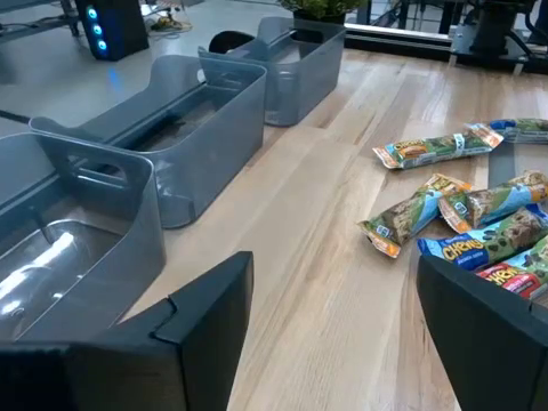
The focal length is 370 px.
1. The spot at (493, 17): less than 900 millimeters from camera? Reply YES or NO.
YES
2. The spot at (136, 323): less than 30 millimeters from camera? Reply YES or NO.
NO
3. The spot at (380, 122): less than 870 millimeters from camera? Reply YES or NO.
YES
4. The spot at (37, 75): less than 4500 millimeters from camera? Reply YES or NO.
YES
